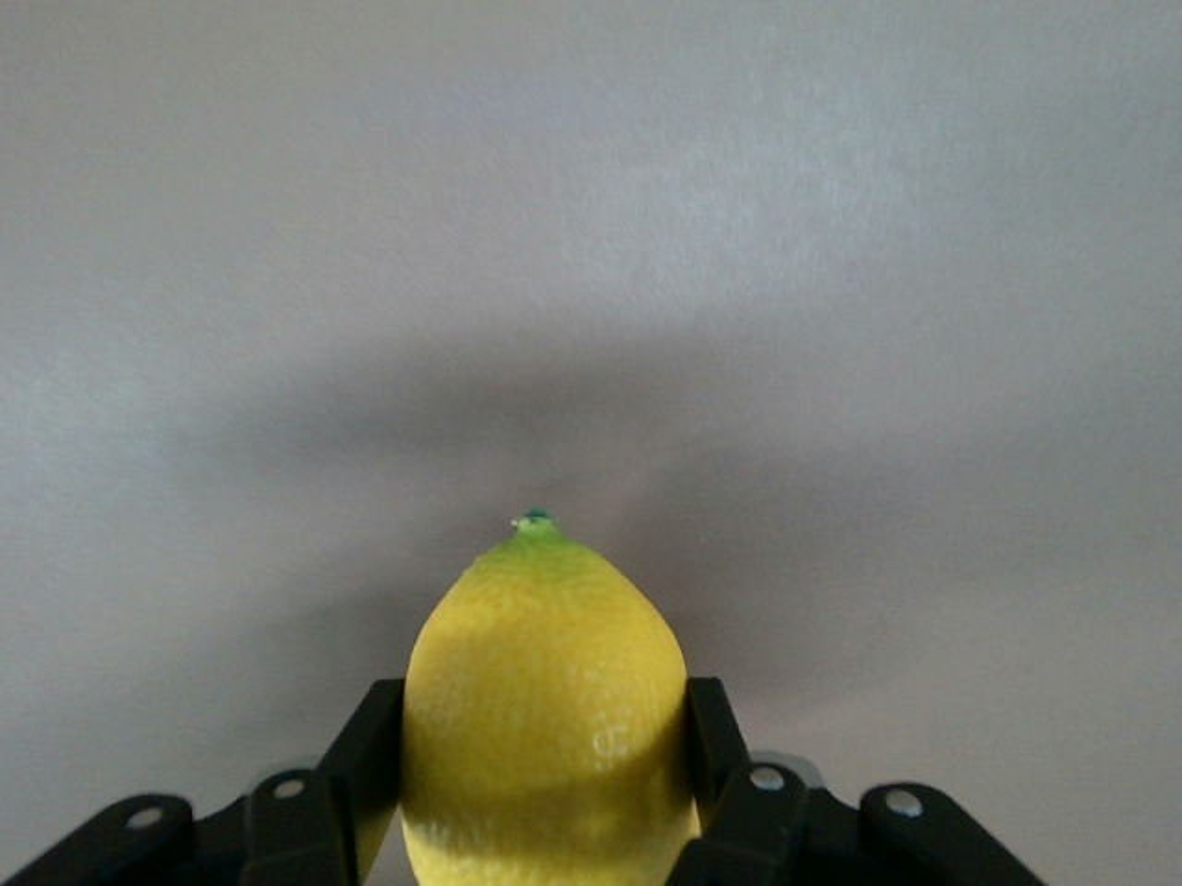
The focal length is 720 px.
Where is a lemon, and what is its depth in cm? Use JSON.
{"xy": [543, 706], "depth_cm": 11.8}
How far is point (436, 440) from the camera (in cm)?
19.6
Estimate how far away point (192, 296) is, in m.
0.19
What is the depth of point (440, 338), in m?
0.19
